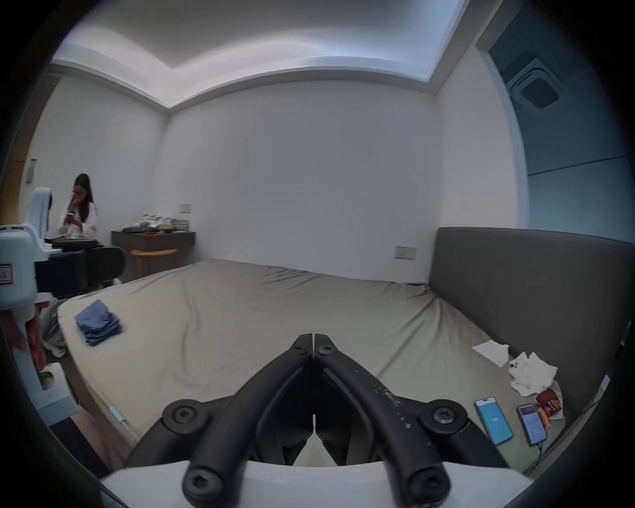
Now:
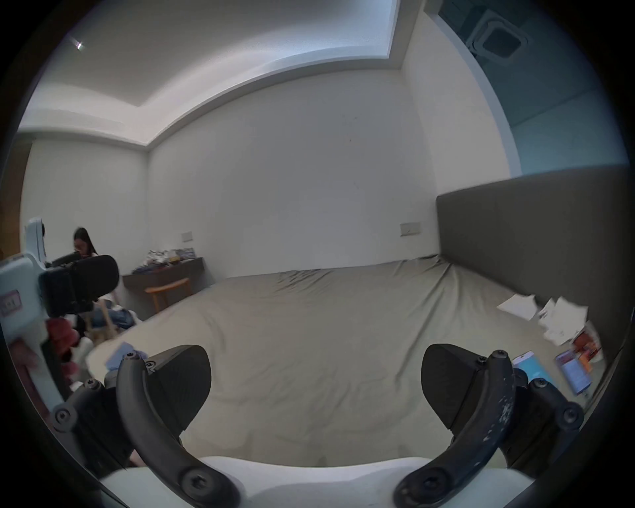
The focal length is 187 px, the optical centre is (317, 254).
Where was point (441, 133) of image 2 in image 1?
[457, 168]
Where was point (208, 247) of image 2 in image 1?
[203, 223]
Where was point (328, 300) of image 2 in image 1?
[310, 304]
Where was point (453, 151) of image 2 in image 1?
[465, 189]
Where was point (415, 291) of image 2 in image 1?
[397, 315]
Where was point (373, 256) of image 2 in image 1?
[363, 271]
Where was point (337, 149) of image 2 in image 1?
[353, 159]
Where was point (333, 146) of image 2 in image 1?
[350, 155]
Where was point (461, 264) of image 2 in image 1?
[445, 298]
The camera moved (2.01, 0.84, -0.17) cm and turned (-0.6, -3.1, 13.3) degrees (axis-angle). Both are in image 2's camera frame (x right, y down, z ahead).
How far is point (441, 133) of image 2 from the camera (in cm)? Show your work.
In image 1: (457, 168)
Lens distortion: too large to triangulate
Depth by eye: about 98.0 cm
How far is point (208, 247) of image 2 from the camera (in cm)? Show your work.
In image 1: (203, 223)
Lens distortion: too large to triangulate
Depth by eye: about 171.8 cm
